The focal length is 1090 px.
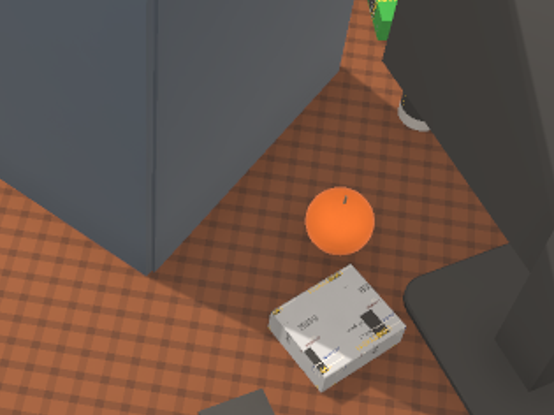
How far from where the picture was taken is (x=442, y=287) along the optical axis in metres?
1.000

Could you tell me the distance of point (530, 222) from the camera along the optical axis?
0.912 m

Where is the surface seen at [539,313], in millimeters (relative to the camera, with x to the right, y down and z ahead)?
(209, 85, 892)

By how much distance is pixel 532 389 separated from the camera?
945 mm

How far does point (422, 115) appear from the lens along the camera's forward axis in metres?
1.021

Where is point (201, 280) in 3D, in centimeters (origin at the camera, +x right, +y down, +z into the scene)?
(-6.9, 6.6, 99.0)

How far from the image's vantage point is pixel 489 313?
98.9 centimetres

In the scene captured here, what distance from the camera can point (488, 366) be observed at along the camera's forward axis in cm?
95.8

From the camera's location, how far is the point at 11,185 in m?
1.027

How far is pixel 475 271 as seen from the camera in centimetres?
101.3

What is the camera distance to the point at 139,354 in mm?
941
